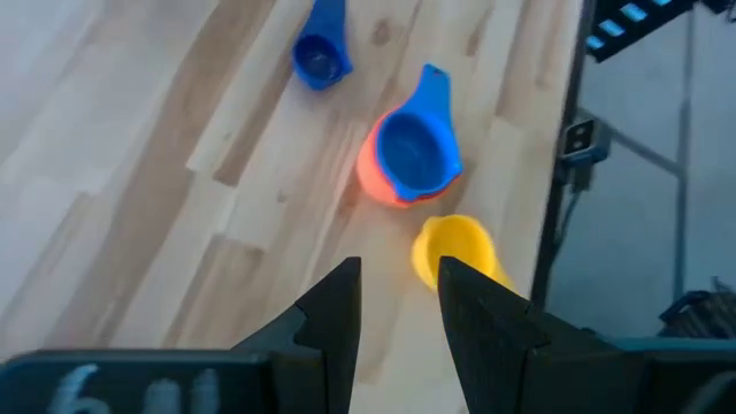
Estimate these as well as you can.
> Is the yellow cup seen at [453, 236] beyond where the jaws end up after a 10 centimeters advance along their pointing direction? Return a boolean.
True
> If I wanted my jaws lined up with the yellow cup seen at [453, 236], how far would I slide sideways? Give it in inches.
right: 2.6
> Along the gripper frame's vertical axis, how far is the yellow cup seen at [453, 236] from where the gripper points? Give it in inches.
down: 3.4
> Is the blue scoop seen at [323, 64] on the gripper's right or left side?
left
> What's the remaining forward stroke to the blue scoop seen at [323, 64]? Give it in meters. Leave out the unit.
0.293
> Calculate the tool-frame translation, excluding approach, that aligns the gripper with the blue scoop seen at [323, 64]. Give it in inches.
left: 2.2 and up: 2.6
